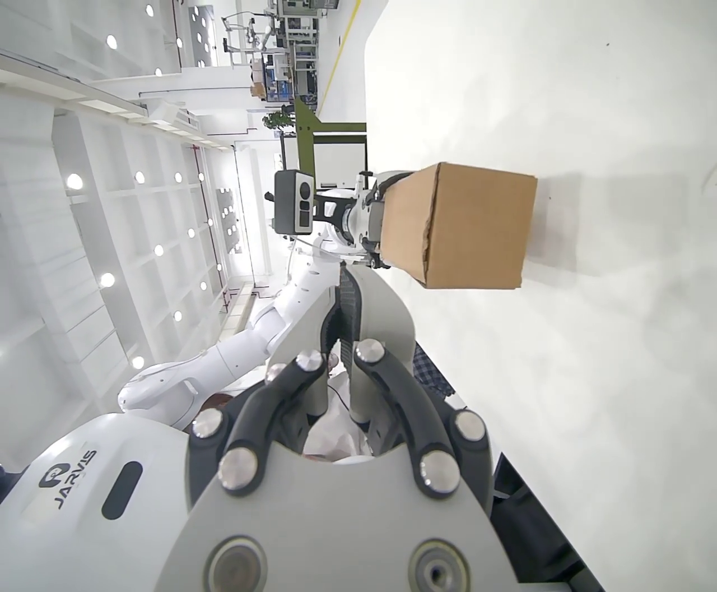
Does the spot at pixel [173, 24] lie beyond 800 cm of the camera? -> No.
Do you think the spot at pixel [317, 271] or the spot at pixel [135, 249] is closer to the camera? -> The spot at pixel [317, 271].
Give me the direct distance from the spot at pixel [166, 388] to the spot at pixel [135, 249]. Measure in centimetres. -> 476.3 cm.
Quick one: depth of the spot at pixel [126, 356]? Measure in centimetres. -> 380.7 cm.
